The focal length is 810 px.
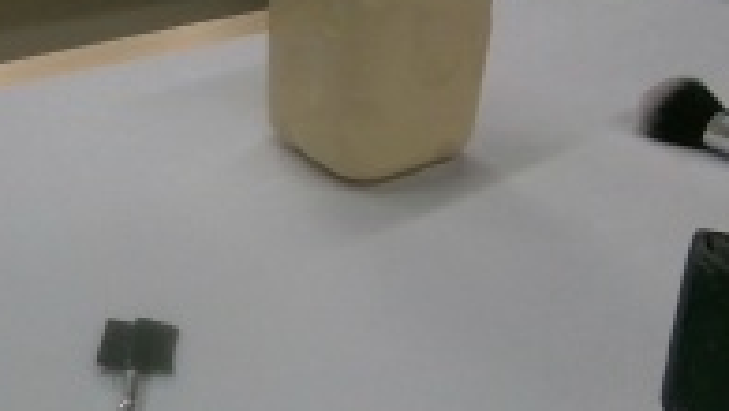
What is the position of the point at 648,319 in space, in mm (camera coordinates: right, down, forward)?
(98, 40, 310)

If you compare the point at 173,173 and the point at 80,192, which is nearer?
the point at 80,192

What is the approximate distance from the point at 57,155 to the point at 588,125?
27.6 cm

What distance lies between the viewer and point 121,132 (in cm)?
40.6

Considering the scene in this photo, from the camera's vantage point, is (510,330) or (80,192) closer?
(510,330)

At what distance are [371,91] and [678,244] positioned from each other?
0.14 m

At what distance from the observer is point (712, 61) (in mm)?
560

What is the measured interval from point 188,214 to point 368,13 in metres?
0.11

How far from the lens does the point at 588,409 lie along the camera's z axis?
266 millimetres

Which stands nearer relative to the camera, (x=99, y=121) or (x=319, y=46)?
(x=319, y=46)

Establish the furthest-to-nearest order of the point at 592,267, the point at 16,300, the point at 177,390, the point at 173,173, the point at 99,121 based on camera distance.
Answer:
the point at 99,121, the point at 173,173, the point at 592,267, the point at 16,300, the point at 177,390

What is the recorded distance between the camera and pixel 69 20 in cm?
159.9

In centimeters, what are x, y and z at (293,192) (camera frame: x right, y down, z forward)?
(-3.3, -0.6, 36.8)

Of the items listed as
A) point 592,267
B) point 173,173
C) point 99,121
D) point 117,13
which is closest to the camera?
point 592,267

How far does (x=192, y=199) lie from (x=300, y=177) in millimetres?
53

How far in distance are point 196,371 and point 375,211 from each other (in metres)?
0.13

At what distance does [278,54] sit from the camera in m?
0.38

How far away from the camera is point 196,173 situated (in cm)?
37.6

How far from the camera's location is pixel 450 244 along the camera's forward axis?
13.47 inches

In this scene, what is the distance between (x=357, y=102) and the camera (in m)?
0.35

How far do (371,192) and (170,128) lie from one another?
0.12 meters

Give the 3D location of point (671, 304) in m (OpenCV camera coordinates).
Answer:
(0.109, 0.036, 0.321)

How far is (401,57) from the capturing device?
1.136 feet
